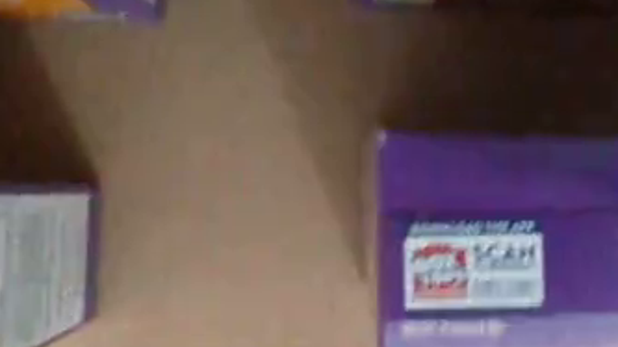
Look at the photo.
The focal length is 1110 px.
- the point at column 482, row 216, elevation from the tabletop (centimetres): 20
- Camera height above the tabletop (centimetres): 40
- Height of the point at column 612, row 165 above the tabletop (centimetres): 20
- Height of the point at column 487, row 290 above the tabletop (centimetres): 20
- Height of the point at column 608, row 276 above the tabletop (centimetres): 20
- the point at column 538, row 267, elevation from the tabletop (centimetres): 20
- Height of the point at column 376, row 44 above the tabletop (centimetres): 0
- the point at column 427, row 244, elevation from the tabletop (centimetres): 20
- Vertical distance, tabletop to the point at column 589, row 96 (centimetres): 0
